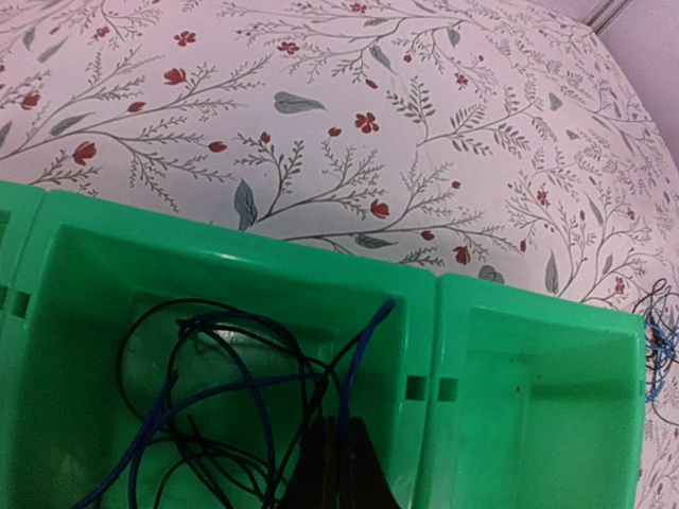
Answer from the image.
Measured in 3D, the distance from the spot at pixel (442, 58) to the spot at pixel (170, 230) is 265mm.
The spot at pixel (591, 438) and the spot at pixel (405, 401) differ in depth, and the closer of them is the spot at pixel (405, 401).
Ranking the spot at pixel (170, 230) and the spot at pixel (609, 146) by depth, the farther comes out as the spot at pixel (609, 146).
